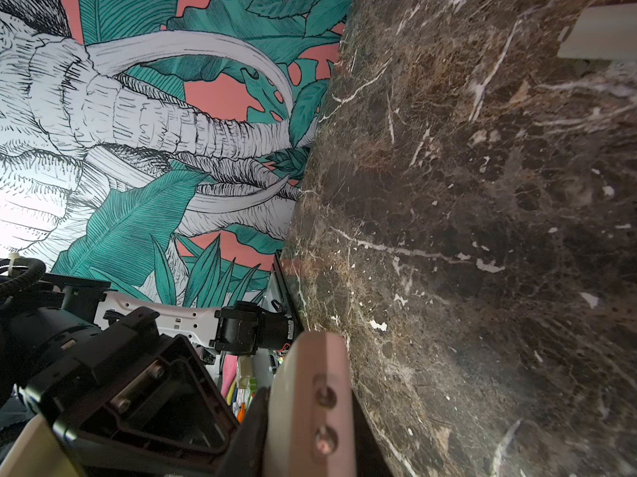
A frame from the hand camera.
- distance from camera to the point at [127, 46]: 56 cm
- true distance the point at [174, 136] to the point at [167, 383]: 64 cm
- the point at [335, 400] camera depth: 6 cm
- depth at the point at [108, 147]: 60 cm
